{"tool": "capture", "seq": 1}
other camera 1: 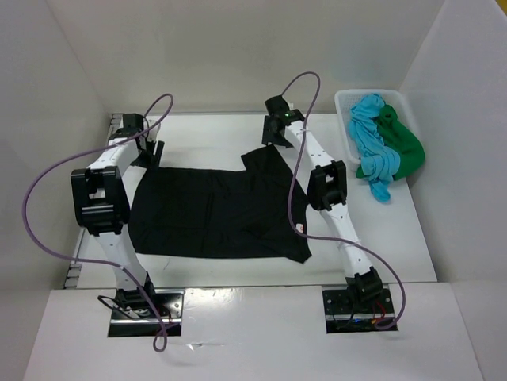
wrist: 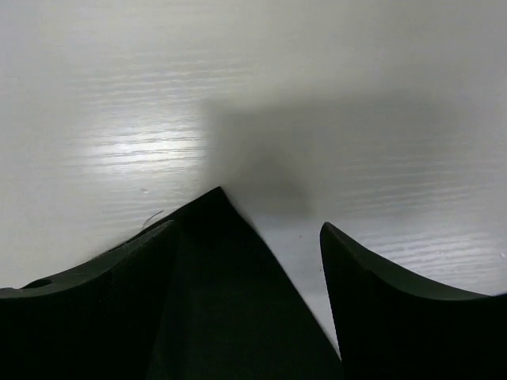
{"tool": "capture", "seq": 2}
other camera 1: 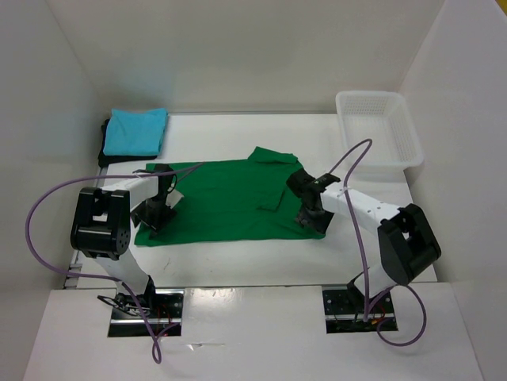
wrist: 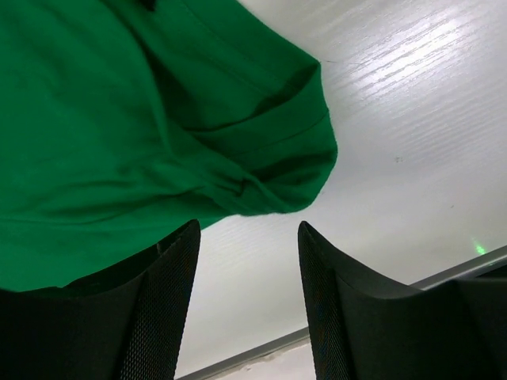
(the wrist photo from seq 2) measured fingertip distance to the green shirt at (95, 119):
9.1 centimetres
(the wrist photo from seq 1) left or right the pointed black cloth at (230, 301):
Left
